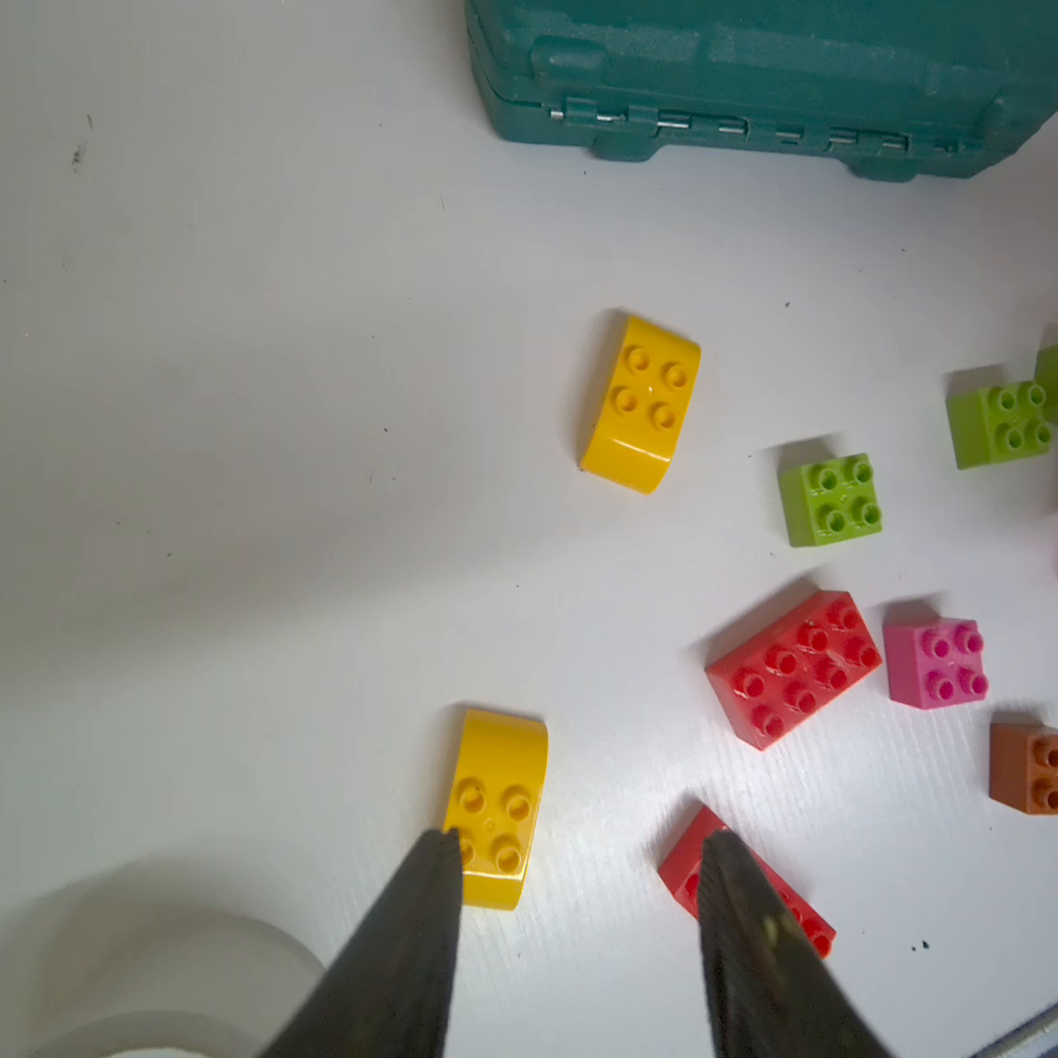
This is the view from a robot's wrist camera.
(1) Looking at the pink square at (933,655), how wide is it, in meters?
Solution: 0.038 meters
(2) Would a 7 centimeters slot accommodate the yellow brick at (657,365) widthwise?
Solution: yes
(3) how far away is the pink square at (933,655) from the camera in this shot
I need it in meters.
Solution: 0.242 meters
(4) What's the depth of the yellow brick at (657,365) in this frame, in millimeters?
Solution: 228 millimeters
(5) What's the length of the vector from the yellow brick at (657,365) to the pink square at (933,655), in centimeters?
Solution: 15.8 centimeters
